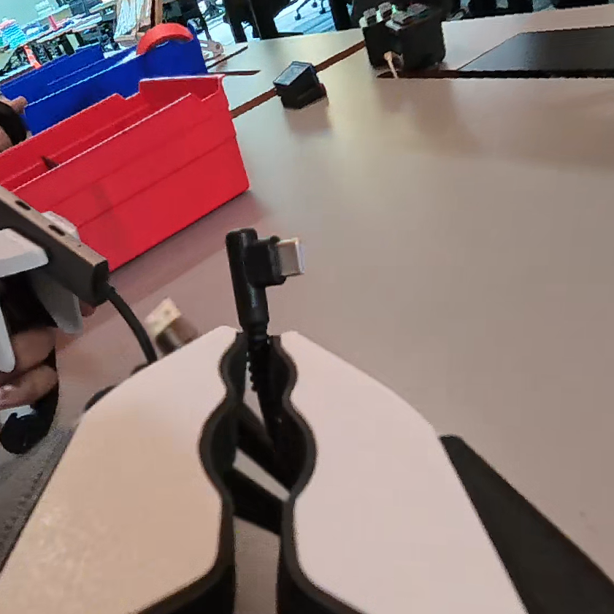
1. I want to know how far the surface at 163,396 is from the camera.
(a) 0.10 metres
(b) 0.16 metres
a
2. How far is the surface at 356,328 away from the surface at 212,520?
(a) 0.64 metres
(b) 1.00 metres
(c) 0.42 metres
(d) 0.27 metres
d
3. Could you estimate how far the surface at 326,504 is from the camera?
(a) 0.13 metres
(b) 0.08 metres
b
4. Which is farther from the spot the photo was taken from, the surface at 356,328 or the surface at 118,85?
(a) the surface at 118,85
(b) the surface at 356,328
a
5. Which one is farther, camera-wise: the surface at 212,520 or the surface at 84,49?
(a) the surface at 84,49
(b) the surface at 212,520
a
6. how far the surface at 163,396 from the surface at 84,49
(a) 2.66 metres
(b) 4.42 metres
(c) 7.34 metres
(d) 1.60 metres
d
